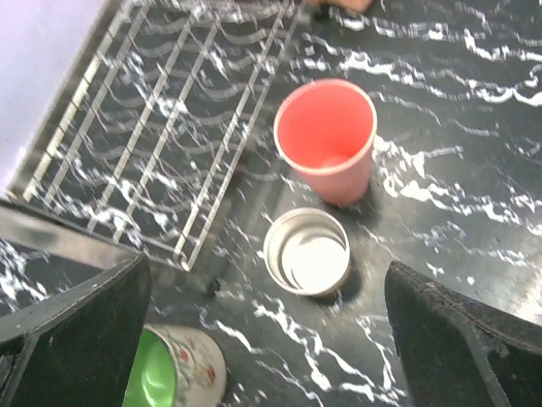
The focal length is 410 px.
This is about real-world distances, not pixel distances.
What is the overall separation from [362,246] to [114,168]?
35.1 cm

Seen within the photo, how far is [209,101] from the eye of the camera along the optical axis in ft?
1.80

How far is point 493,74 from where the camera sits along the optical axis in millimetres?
450

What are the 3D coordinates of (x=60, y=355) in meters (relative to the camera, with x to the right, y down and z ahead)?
(-0.045, 0.033, 0.085)

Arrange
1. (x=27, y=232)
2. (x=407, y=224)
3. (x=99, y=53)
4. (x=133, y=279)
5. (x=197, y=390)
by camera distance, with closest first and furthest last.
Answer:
(x=133, y=279)
(x=27, y=232)
(x=197, y=390)
(x=407, y=224)
(x=99, y=53)

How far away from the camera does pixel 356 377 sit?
39.2 cm

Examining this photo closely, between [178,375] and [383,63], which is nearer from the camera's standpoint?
[178,375]

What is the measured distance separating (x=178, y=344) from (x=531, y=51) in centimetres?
48.0

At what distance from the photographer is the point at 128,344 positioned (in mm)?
125

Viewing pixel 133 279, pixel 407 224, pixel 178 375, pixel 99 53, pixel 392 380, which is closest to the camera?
pixel 133 279

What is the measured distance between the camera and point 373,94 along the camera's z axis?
1.587ft

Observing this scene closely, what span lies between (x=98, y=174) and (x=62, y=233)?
29.0 cm

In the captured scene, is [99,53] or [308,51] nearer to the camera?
[308,51]

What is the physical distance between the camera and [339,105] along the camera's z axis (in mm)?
372

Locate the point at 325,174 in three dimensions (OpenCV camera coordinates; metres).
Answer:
(0.045, -0.024, 0.333)

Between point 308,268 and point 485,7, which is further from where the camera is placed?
point 485,7

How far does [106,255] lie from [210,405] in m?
0.19

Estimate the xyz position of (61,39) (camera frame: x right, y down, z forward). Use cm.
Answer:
(-31.0, -24.2, 60.2)

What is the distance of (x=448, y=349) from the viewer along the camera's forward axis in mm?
93

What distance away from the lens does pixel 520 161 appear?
0.41 metres

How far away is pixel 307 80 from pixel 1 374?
19.43 inches

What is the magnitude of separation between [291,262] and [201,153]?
18.9 cm

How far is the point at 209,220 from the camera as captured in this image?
1.583 ft
